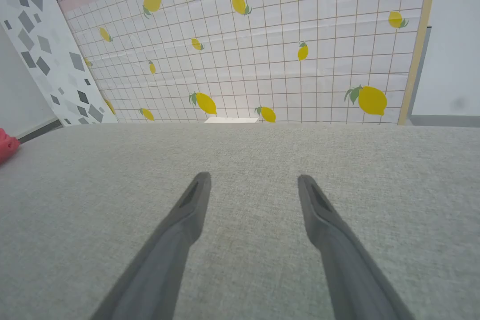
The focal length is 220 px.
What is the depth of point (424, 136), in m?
0.20
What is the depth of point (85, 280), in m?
0.12
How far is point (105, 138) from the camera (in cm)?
32.2
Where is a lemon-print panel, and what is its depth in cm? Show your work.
Pixel: (273, 67)
Edge pixels: (243, 14), (243, 117)
Apparent size = 117 − 14 = 103 px
Actual size ≈ 33.2 cm
Depth = focal length × actual size ÷ apparent size = 220 × 33.2 ÷ 103 = 70.9 cm
